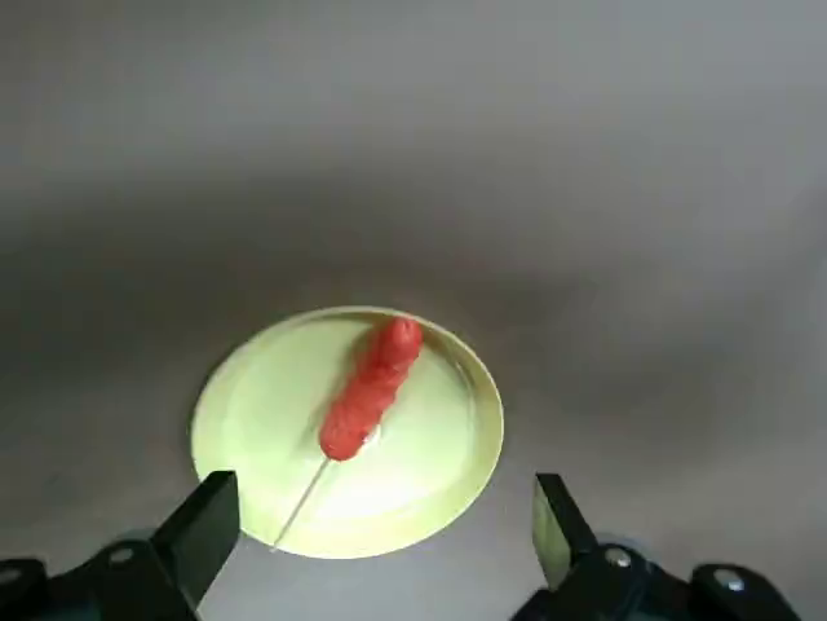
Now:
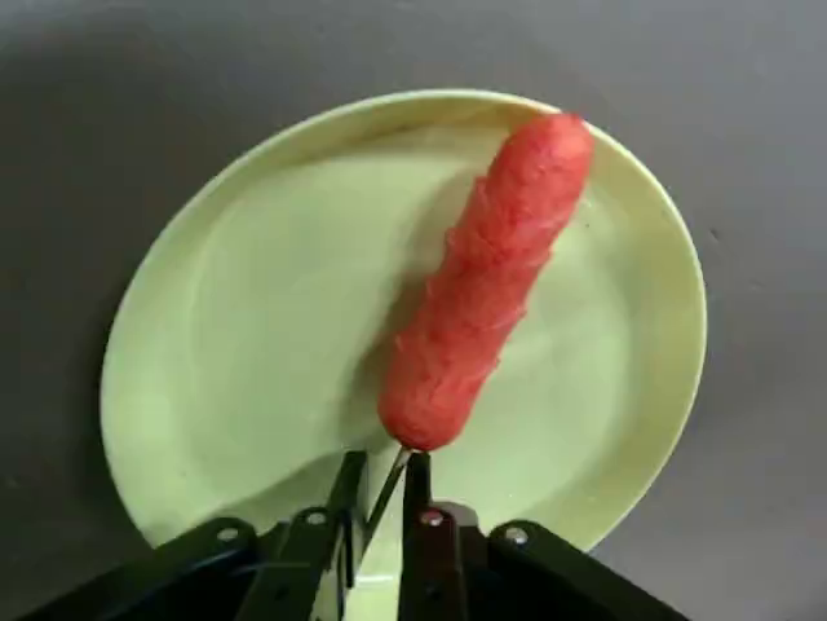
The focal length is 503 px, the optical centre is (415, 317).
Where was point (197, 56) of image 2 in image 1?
[265, 291]
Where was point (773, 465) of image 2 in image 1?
[589, 496]
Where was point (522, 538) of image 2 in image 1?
on the gripper
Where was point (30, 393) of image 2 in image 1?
[179, 421]
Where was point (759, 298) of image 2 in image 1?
[563, 400]
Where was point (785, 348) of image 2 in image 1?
[585, 428]
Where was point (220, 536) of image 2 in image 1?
on the gripper
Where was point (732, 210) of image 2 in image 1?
[538, 355]
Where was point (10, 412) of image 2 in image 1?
[170, 428]
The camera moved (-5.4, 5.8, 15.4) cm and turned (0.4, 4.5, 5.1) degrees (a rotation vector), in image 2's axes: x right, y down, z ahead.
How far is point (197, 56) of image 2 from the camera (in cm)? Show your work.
In image 1: (265, 291)
Lens distortion: small
Without the rotation = (265, 291) rotated by (-0.4, -4.5, -5.1) degrees = (219, 309)
Shift in y = 309 - 56 = 253 px
Pixels from centre = 309 - 317 = -8 px
Depth = (focal length * move down - pixels from centre * move ahead) / shift = (503 * 5.8 - (-8) * 15.4) / 253 = (2917.4 - (-123.2)) / 253 = 3040.6 / 253 = 12.0 cm
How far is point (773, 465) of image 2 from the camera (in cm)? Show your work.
In image 1: (589, 496)
Lens distortion: small
Without the rotation = (589, 496) rotated by (-0.4, -4.5, -5.1) degrees = (561, 481)
Shift in x = 561 - 773 = -212 px
Pixels from centre = 561 - 415 = 146 px
Depth = (focal length * move right - pixels from centre * move ahead) / shift = (503 * (-5.4) - 146 * 15.4) / (-212) = (-2716.2 - 2248.4) / (-212) = -4964.6 / (-212) = 23.4 cm
